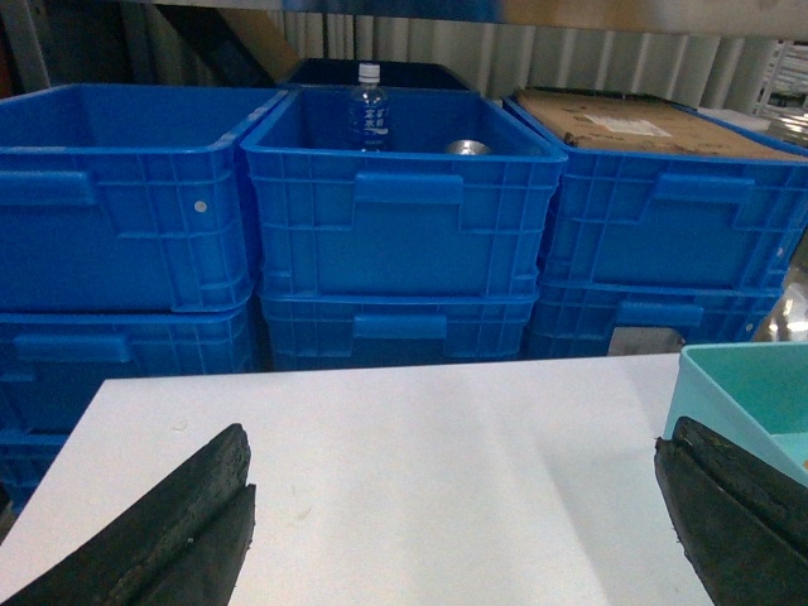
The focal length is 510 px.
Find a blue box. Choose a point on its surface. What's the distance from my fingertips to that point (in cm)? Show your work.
Where the fingertips would meet: at (459, 431), depth ≈ 10.0 cm
Blue box: at (413, 220), depth ≈ 51.6 cm
Ahead = object depth − fingertip depth = 51.6 − 10.0 = 41.6 cm
Right of the fingertips ≈ -1.0 cm
Down from the fingertips ≈ -12.0 cm
Total distance = √(ahead² + right² + down²) = √(41.6² + (-1.0)² + (-12.0)²) = 43.3 cm
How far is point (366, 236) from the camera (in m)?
0.522
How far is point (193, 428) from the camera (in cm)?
45.1
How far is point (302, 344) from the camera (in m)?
0.585
